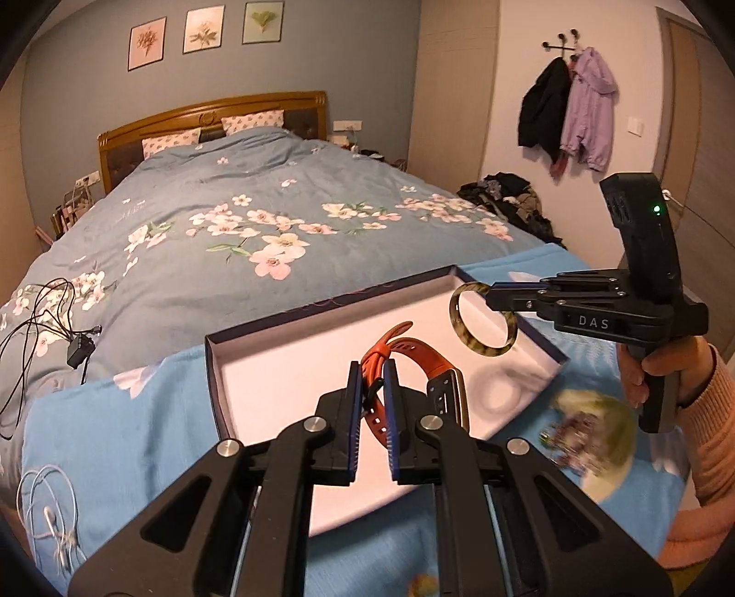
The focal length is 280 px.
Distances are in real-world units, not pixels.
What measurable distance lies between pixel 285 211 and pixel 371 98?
6.233ft

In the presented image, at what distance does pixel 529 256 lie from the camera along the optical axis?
1.574ft

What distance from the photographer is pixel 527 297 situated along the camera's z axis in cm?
19.1

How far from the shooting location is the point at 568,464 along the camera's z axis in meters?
0.18

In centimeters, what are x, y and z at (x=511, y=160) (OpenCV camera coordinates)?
(94.3, -91.2, 157.2)

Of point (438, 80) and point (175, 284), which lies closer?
point (175, 284)

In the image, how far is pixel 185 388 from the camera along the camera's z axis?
21.5cm

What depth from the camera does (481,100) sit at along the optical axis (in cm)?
156.4

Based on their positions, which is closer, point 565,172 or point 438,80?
point 565,172

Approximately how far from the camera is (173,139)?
1.30 m

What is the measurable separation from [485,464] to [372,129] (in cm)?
260.3

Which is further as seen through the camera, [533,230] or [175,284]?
[533,230]

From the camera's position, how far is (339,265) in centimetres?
51.8

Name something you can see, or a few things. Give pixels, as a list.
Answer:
- orange watch band (413, 354)

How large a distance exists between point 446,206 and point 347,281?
573 millimetres

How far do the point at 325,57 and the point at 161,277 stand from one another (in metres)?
2.17

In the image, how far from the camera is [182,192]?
2.578 feet

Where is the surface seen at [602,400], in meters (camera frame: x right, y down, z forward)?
(0.263, 0.118, 0.223)
